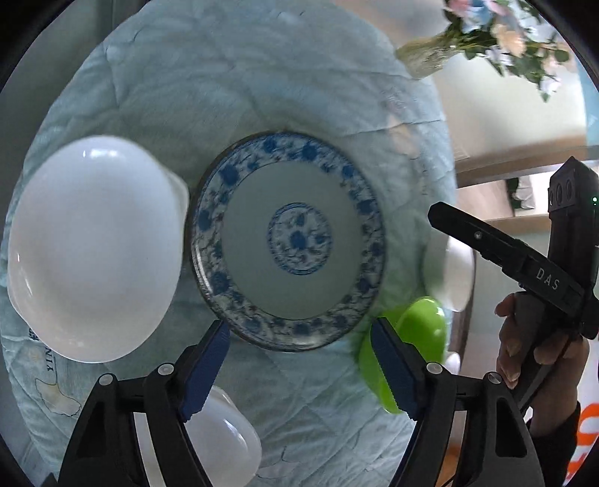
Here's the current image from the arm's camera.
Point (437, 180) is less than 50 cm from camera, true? Yes.
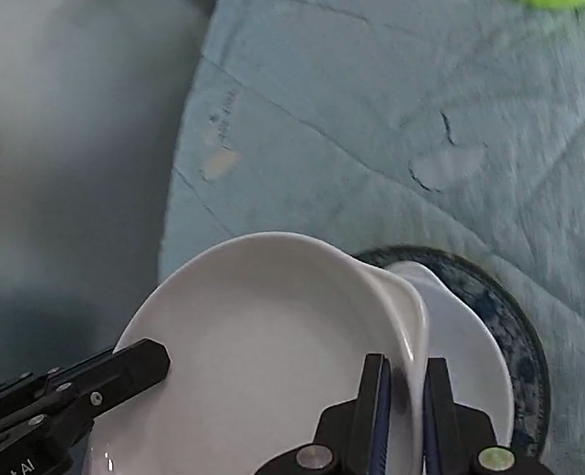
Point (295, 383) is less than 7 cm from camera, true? No.
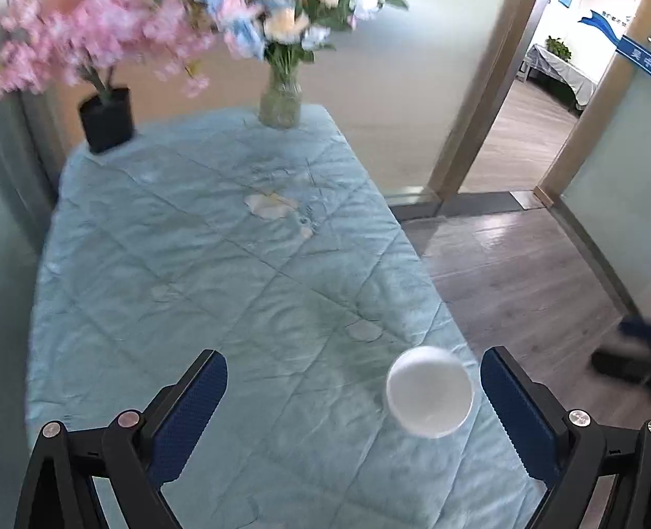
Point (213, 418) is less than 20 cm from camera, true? No.
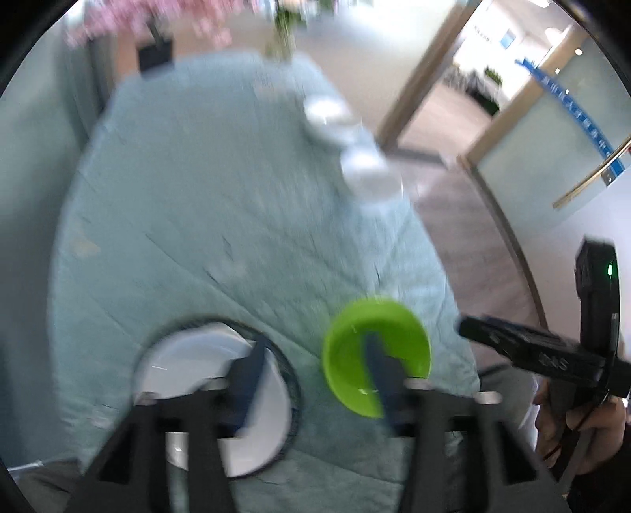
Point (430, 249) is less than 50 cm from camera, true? Yes.
